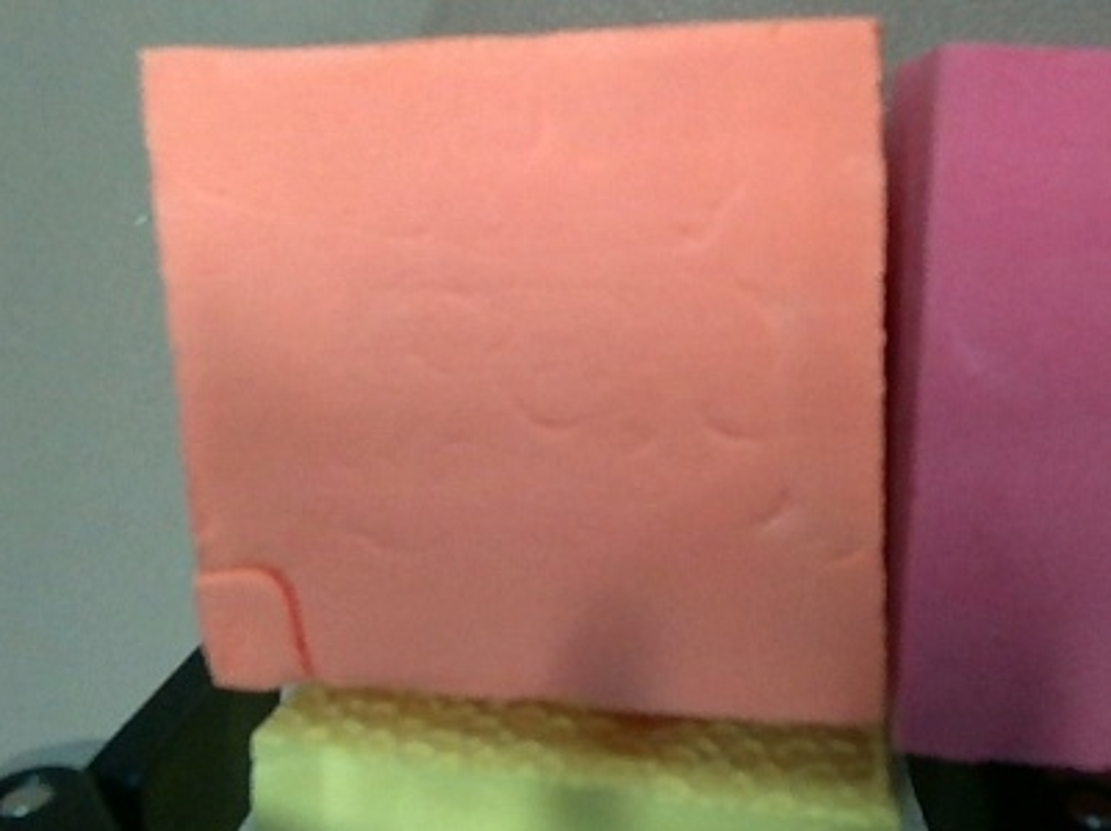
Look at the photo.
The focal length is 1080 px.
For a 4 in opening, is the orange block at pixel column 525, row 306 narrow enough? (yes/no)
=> Yes.
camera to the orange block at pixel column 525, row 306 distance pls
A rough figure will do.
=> The camera is 4 in from the orange block at pixel column 525, row 306.
